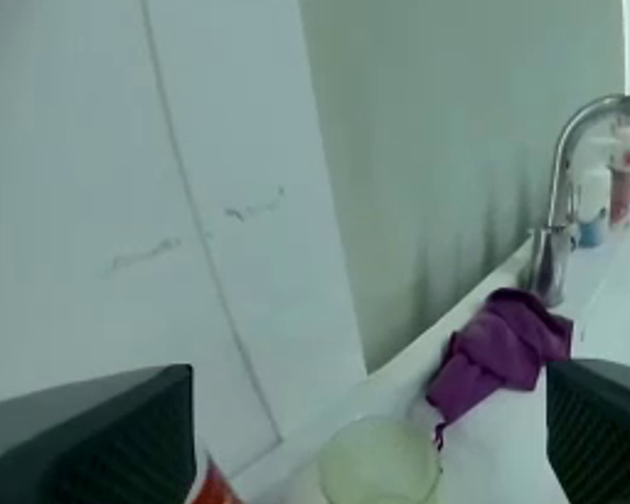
Input: Is the spot at pixel 60,146 out past 9 cm from the camera?
Output: Yes.
Input: Does the photo show a pale green translucent cup?
Output: Yes.
Input: Locate a chrome faucet with one point.
Output: 559,192
Input: Tell me the distance between the camera and the crumpled purple cloth.
Output: 34.3 cm.
Input: The spot at pixel 500,249 closer than the spot at pixel 92,141?
Output: No.
